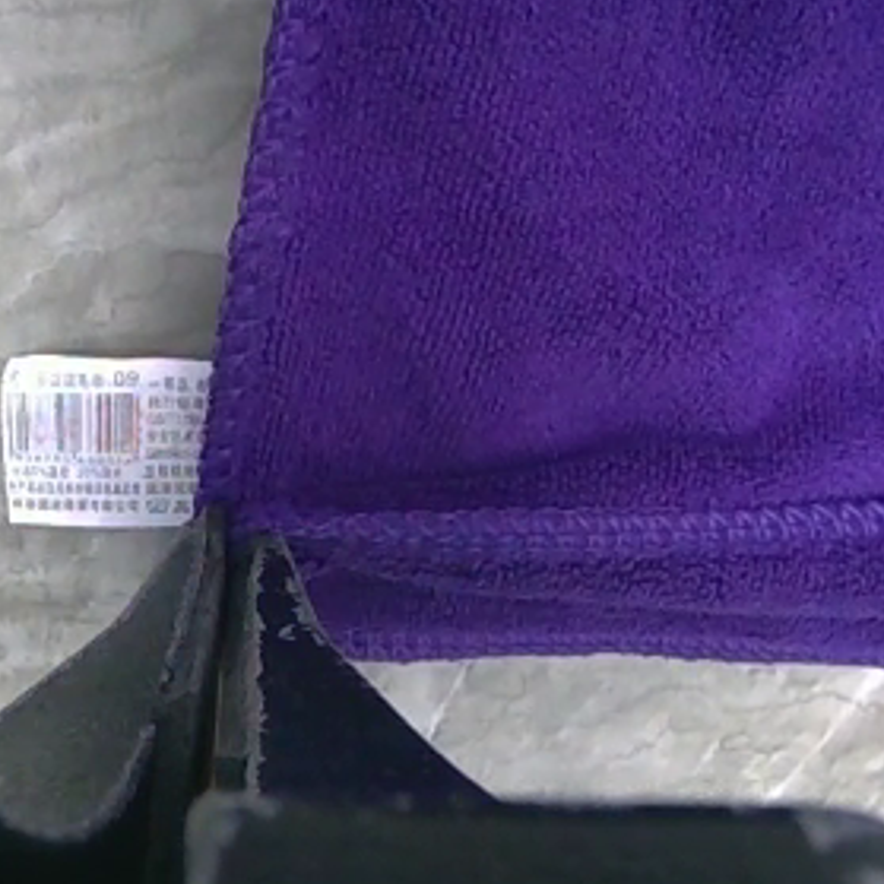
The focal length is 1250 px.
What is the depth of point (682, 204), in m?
0.152
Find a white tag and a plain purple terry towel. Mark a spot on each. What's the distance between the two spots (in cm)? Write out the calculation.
White tag: at (96, 432), depth ≈ 15.1 cm
Plain purple terry towel: at (774, 226), depth ≈ 15.7 cm
Offset across the image ≈ 8.9 cm
Depth offset = 15.7 − 15.1 = 0.6 cm
Total distance = √(offset across the image² + depth offset²) = √(8.9² + 0.6²) = 8.9 cm
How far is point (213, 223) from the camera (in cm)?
14.3
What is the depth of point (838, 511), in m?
0.177
